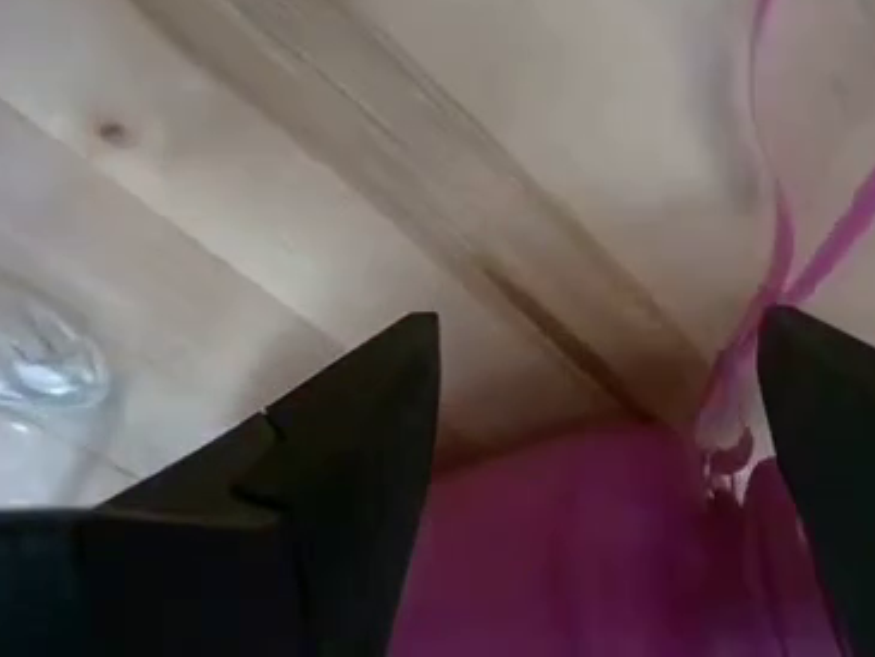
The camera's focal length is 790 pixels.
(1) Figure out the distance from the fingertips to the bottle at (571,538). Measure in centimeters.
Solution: 3.6 cm in a straight line.
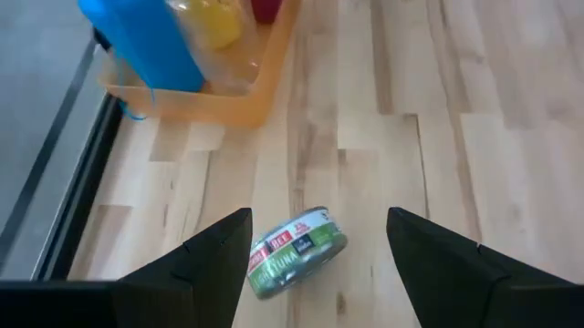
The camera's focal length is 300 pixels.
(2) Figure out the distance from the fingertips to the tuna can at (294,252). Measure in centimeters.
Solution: 10.2 cm in a straight line.
